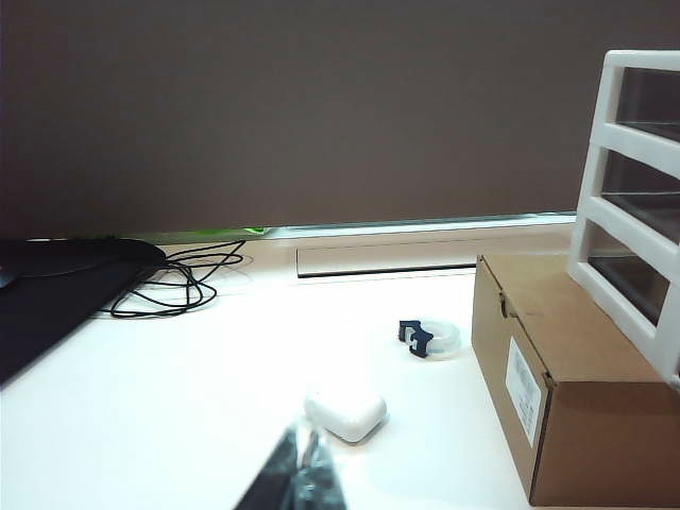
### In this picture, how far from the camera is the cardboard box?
It's roughly 25.9 cm from the lens.

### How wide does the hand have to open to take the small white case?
It's about 3.5 cm across.

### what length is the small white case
5.0 cm or so.

